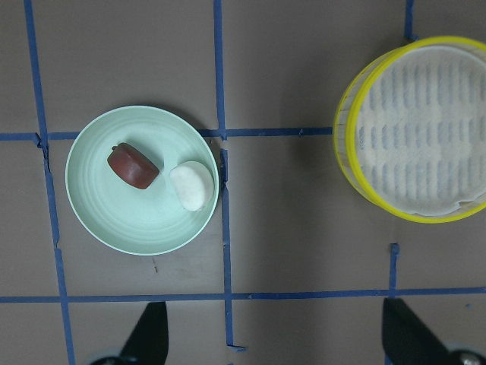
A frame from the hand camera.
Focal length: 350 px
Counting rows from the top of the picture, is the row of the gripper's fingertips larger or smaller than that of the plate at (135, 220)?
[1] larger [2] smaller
[1]

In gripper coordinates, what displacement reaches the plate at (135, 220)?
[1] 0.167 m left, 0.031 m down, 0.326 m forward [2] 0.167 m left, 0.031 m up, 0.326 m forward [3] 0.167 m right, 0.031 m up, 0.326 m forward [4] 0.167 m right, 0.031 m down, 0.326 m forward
[1]

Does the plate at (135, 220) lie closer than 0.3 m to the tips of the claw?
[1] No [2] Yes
[1]

